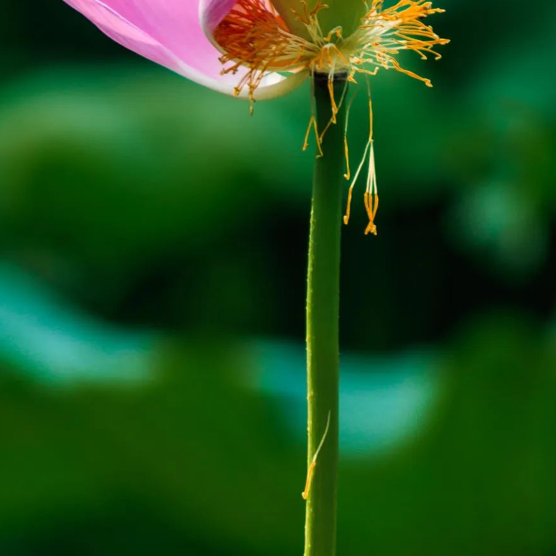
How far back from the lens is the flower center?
483 millimeters
